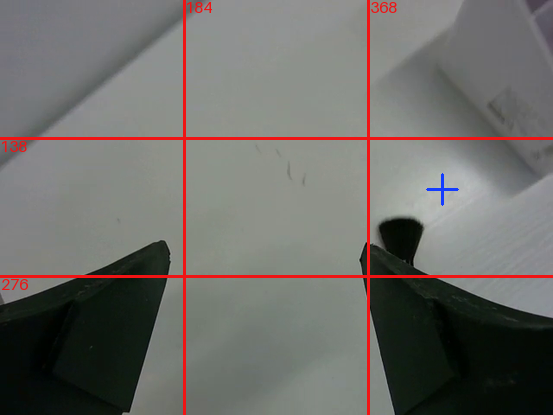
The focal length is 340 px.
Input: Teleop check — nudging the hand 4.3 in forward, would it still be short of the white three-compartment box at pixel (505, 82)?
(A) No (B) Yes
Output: B
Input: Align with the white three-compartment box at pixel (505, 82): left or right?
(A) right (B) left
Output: A
